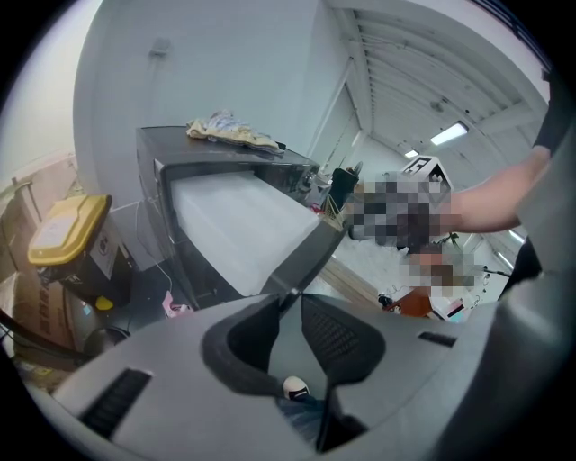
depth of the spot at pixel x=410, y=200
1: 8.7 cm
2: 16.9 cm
2
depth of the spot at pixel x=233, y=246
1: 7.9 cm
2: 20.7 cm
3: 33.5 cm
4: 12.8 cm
4
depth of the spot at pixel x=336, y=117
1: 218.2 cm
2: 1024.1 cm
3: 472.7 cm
1
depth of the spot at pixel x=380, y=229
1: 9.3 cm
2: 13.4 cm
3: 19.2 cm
3
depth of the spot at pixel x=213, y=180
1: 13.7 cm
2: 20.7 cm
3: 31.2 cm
2
